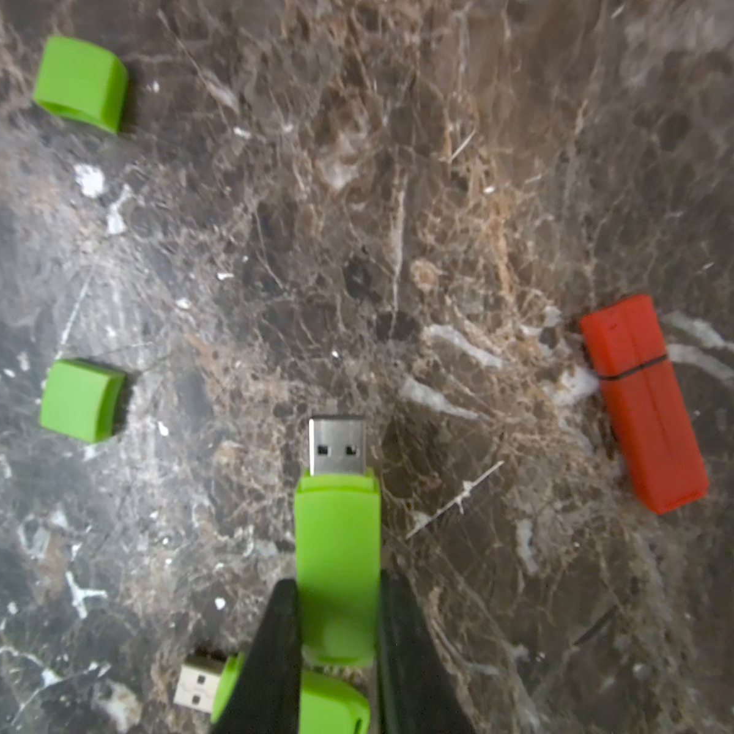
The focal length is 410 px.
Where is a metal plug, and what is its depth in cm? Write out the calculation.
Location: (336, 444)
Opposite edges: (337, 416), (338, 474)
Span in pixels = sqrt((338 - 337)^2 + (474 - 416)^2) = 58 px
Actual span ≈ 1.2 cm
Distance from the camera = focal length * actual span / span in pixels = 410 * 1.2 / 58 = 8.5 cm
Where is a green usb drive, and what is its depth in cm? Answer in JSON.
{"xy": [338, 528], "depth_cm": 8.7}
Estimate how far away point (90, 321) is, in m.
0.118
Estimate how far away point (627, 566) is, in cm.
12.2
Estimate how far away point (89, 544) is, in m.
0.122
